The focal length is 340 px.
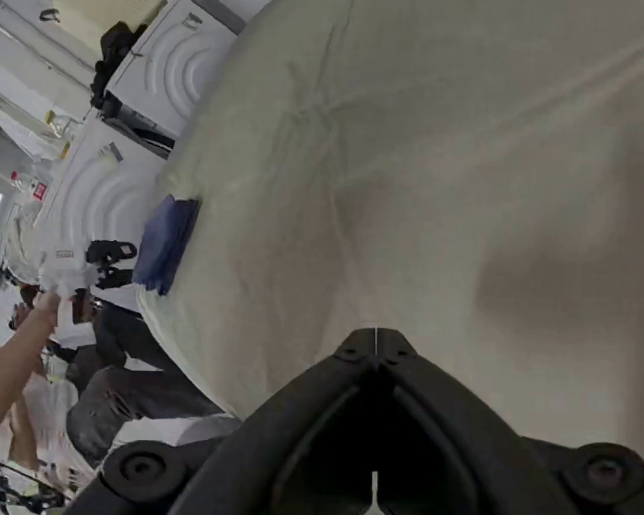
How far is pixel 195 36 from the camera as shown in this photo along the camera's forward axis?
113.0 cm

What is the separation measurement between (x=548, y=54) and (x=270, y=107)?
15.95 inches

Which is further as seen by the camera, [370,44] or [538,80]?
[370,44]

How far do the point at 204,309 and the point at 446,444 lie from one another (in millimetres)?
396

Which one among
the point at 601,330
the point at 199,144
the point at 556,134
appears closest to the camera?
the point at 601,330

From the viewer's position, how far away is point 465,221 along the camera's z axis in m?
0.185

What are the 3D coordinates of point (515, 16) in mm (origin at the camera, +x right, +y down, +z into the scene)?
(149, -186, 185)

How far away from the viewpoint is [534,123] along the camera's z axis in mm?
161

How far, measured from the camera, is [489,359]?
0.502 feet

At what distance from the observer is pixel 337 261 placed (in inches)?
10.20

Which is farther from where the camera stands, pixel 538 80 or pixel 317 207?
pixel 317 207

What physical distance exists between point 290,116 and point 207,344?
0.981ft

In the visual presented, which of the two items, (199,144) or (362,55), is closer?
(362,55)

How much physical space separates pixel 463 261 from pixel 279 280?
0.178 meters

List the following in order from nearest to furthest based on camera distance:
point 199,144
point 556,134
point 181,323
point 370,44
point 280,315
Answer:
point 556,134 → point 280,315 → point 370,44 → point 181,323 → point 199,144

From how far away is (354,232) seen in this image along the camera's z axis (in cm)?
25.4

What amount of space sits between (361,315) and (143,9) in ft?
5.219

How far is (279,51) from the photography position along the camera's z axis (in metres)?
0.581

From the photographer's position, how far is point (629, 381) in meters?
0.099

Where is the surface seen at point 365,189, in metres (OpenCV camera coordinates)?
(0.034, -0.053, 0.259)

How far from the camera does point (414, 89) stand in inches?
9.81

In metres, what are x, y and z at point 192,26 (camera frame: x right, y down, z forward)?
(-0.584, -0.908, 1.112)

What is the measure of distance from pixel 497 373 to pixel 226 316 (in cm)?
28.8
